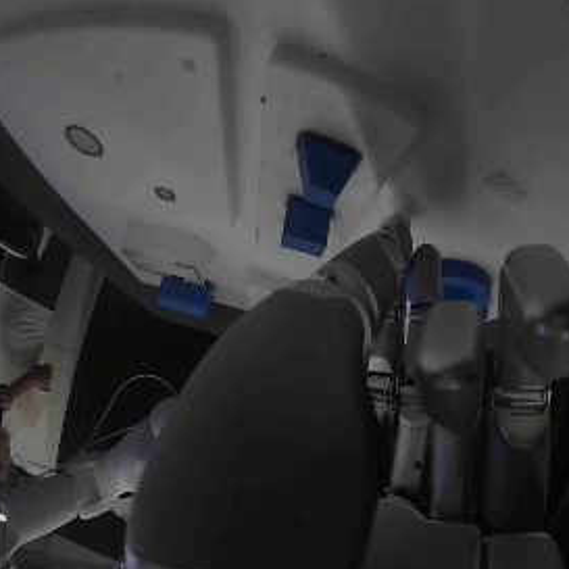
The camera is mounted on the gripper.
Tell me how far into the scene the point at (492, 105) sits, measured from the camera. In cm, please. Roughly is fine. Approx. 7 centimetres
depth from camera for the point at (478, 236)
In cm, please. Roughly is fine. Approx. 13 centimetres
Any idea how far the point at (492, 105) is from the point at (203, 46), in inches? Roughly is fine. Approx. 4 inches
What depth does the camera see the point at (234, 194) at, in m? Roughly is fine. Approx. 0.16 metres
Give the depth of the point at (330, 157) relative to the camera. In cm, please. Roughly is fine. Approx. 10 centimetres
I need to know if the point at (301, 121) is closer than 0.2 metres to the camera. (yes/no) Yes
